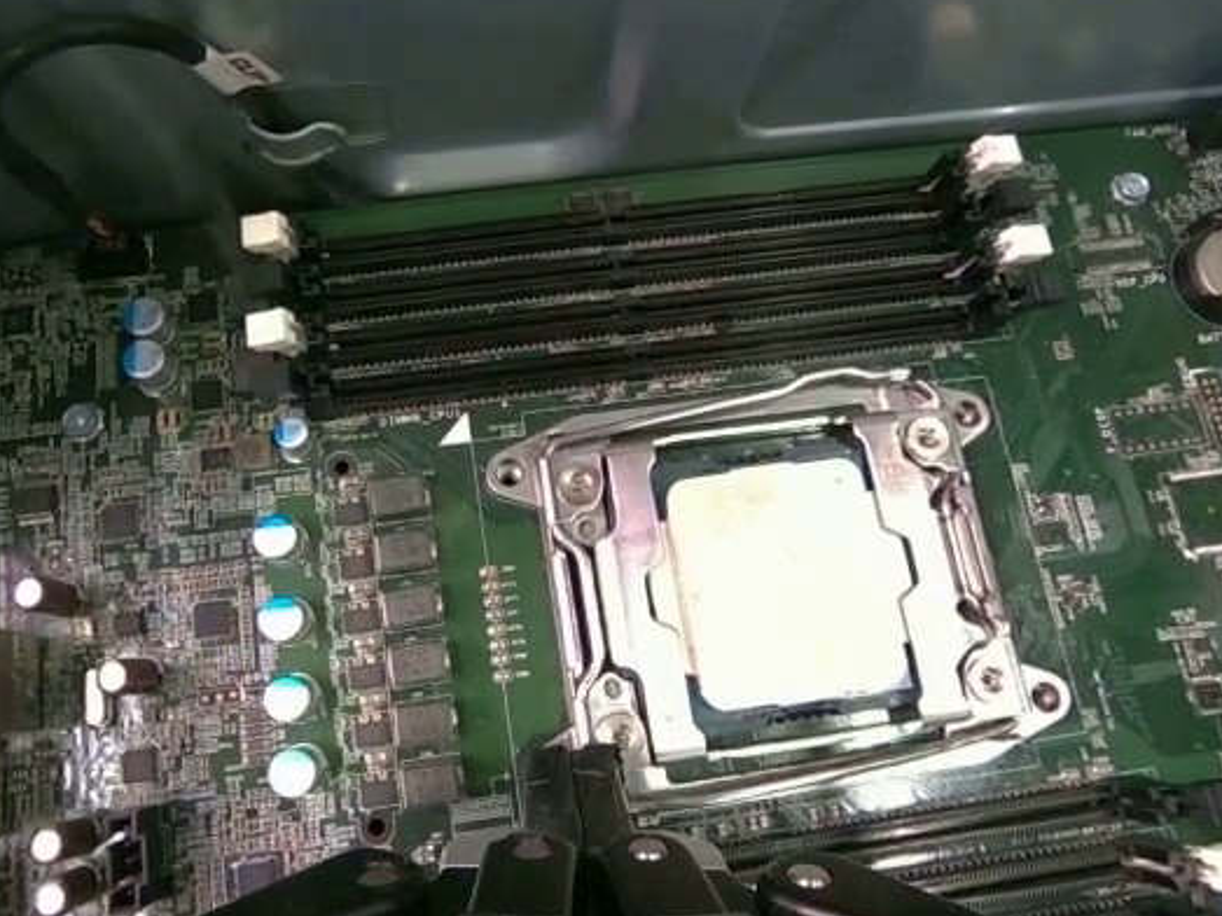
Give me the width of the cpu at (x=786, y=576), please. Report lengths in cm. Around 4.5 cm across.
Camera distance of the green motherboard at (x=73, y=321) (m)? That's 0.189 m.
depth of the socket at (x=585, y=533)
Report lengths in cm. 17.7 cm or so.
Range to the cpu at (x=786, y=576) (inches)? Approximately 6.8 in.
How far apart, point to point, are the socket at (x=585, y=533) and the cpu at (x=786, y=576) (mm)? Roughly 38 mm in a straight line.
